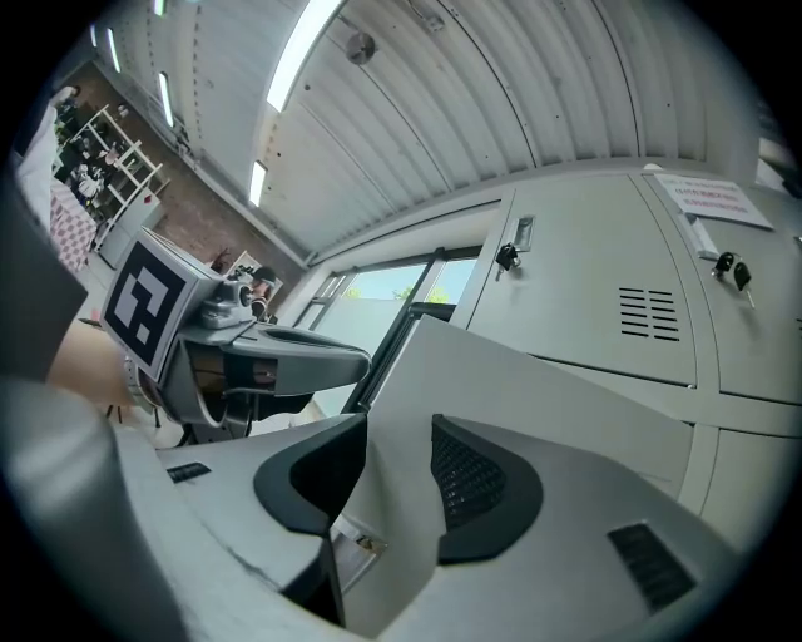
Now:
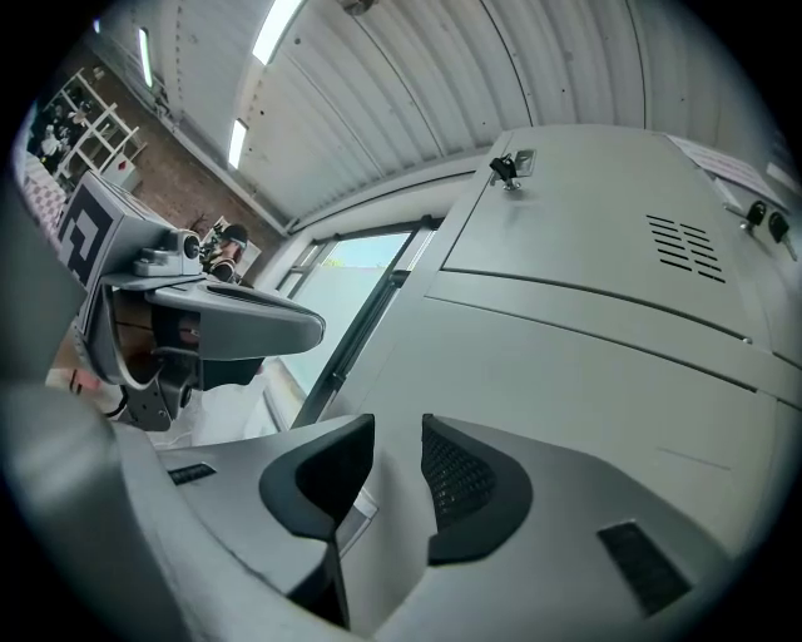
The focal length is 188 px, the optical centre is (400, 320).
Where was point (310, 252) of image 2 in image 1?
[329, 284]
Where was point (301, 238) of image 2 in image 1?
[320, 271]
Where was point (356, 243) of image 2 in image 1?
[374, 275]
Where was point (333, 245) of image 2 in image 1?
[352, 276]
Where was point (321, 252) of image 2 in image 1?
[341, 284]
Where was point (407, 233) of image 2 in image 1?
[423, 265]
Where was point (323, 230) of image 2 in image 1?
[342, 263]
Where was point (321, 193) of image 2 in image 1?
[338, 229]
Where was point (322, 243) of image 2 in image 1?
[341, 275]
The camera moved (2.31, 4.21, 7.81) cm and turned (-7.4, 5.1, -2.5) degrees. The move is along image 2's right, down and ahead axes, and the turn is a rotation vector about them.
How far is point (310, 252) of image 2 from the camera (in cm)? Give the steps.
Match in image 1: (329, 284)
Lens distortion: too large to triangulate
Estimated depth: about 314.5 cm
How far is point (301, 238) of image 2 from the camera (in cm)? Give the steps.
Match in image 1: (320, 271)
Lens distortion: too large to triangulate
Estimated depth: about 311.6 cm
